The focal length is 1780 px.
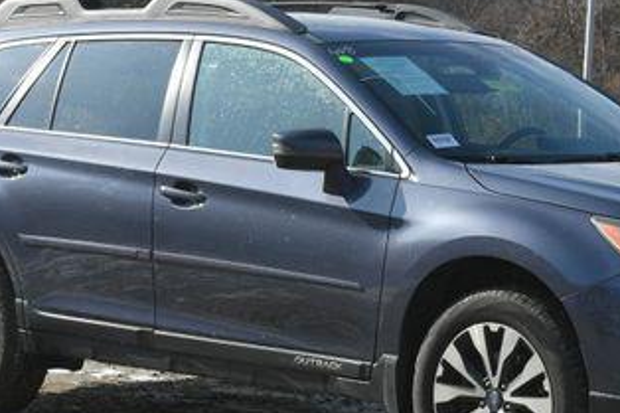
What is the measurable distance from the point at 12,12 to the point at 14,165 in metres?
1.01

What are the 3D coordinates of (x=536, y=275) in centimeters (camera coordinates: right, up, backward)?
(74, -23, -581)

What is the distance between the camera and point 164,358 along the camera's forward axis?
22.8 feet

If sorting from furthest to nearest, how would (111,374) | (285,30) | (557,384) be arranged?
(111,374) → (285,30) → (557,384)

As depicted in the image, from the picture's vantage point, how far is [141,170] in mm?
6937

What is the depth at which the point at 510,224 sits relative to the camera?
19.2 feet

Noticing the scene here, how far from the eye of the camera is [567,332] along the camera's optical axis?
227 inches

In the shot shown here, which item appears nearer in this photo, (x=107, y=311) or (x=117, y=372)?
(x=107, y=311)

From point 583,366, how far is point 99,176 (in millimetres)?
2279

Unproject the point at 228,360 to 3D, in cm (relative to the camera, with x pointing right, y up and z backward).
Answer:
(-31, -58, -671)

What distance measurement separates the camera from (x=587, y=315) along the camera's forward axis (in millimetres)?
5649

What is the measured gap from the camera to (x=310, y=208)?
20.9 feet

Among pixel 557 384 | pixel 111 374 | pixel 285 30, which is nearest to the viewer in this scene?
pixel 557 384

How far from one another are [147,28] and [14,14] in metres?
1.05

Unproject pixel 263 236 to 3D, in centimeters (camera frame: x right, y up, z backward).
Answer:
(-17, -11, -648)

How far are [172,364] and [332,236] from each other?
1.03 meters

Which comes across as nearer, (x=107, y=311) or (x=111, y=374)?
(x=107, y=311)

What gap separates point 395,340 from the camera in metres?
6.16

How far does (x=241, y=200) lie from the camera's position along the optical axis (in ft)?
21.6

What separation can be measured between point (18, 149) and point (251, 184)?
4.43 ft

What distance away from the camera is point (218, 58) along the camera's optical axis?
22.9 ft

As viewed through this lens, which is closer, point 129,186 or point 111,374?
point 129,186

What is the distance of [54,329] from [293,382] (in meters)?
1.25
